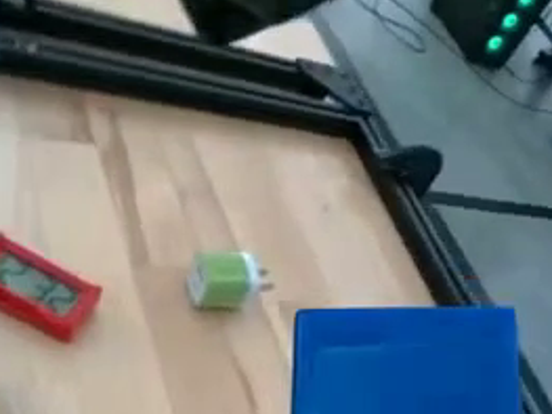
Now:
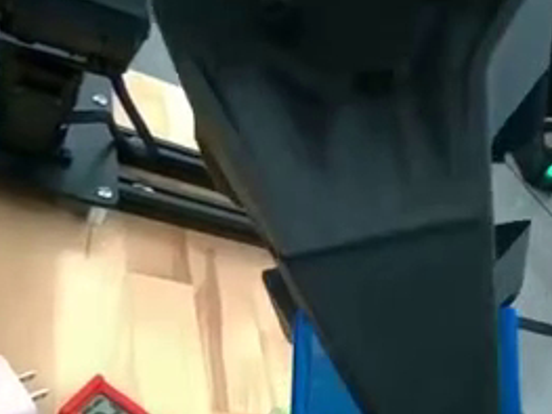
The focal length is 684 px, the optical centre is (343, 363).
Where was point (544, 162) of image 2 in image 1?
[484, 36]
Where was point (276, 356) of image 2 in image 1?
[198, 210]
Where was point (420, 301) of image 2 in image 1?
moved
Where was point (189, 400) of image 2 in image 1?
[105, 256]
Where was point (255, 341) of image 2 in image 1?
[172, 196]
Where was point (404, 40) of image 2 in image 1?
out of view
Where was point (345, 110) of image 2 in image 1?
moved
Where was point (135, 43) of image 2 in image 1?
out of view
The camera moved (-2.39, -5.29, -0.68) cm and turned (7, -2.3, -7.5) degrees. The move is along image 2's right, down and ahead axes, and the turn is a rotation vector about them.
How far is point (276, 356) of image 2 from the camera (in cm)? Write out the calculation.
In image 1: (198, 210)
Lens distortion: small
Corrected for the turn = (198, 210) rotated by (-7, 2.3, 7.5) degrees = (244, 281)
Parallax in y = 281 - 356 = -75 px
Pixels from centre = 281 - 363 = -82 px
Depth = (focal length * move down - pixels from centre * move ahead) / parallax = (684 * (-5.29) - (-82) * (-0.68)) / (-75) = (-3618.36 - 55.76) / (-75) = -3674.12 / (-75) = 49.0 cm
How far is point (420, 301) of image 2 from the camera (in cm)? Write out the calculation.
In image 1: it moved, so can't triangulate
Depth by eye ~ 8.8 cm
